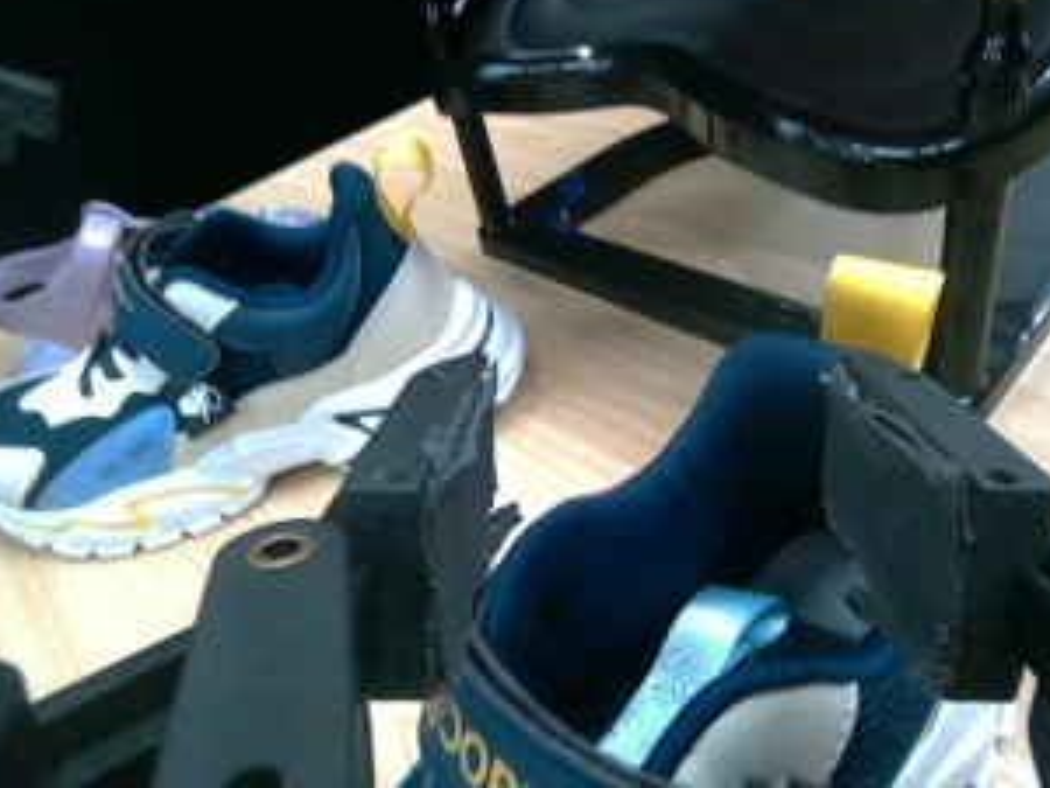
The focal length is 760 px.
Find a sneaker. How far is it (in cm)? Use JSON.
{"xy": [267, 341], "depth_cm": 25.4}
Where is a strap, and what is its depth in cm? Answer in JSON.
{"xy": [880, 306], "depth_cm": 14.1}
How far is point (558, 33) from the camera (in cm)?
32.4
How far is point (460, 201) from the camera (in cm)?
47.1
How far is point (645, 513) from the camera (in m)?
0.160
